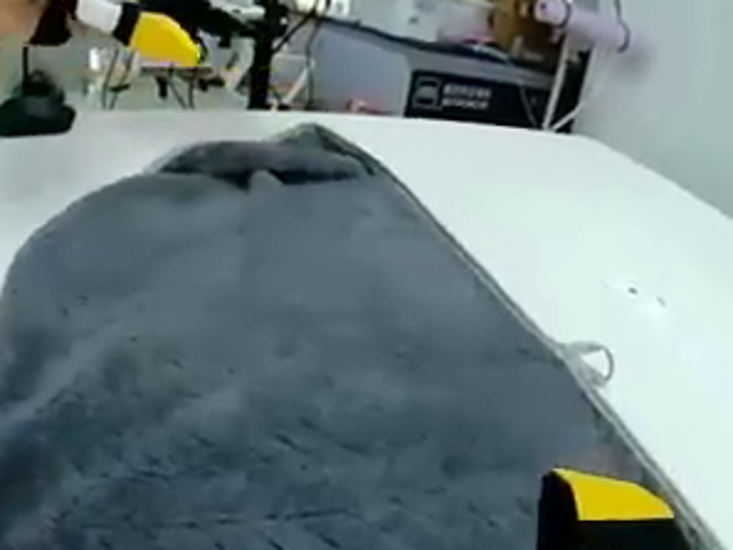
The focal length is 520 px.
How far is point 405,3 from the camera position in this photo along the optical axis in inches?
79.04

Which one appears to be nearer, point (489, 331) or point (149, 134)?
point (489, 331)

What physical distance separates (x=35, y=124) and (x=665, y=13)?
263.2 cm

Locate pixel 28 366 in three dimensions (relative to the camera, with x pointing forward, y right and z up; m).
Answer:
(0.196, -0.149, -0.045)

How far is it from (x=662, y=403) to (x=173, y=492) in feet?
0.983

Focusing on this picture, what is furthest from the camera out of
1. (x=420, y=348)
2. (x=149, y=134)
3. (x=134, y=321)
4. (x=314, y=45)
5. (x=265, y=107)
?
(x=314, y=45)

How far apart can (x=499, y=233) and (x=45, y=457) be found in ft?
1.350

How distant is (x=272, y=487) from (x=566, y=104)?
8.757 feet

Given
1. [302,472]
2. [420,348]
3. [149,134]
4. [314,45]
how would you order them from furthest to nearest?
[314,45], [149,134], [420,348], [302,472]

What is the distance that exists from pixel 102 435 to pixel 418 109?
7.201 feet

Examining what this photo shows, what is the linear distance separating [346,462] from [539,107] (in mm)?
2583

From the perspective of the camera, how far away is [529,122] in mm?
2486

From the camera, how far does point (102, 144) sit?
0.462 meters

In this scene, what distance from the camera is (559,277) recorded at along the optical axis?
16.71 inches

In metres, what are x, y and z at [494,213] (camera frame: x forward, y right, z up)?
(0.520, 0.132, 0.060)

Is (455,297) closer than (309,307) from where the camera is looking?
No

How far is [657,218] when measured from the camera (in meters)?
0.664

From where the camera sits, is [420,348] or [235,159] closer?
[420,348]

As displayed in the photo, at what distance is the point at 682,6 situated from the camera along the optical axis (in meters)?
1.923

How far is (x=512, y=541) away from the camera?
0.194 meters

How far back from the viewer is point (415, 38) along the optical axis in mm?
2111

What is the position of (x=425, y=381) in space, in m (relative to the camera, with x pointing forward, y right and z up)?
(0.272, 0.032, -0.056)

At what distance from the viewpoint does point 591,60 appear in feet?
7.705
